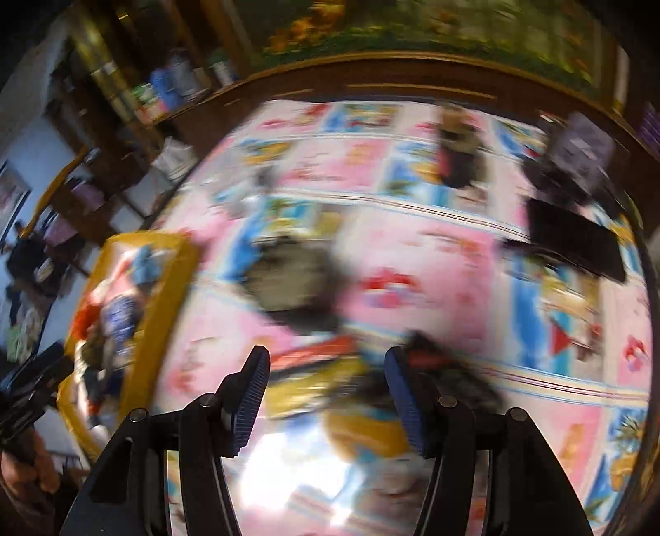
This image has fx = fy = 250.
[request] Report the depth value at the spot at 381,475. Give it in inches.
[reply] Maybe 5.8 inches.
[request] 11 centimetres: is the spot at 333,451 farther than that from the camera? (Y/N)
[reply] Y
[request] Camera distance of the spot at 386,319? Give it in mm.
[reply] 204 millimetres from the camera.
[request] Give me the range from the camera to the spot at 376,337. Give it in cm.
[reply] I'd estimate 19.9 centimetres.
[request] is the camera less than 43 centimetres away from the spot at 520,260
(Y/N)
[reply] Y
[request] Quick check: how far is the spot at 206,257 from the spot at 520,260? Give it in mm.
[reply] It's about 357 millimetres.
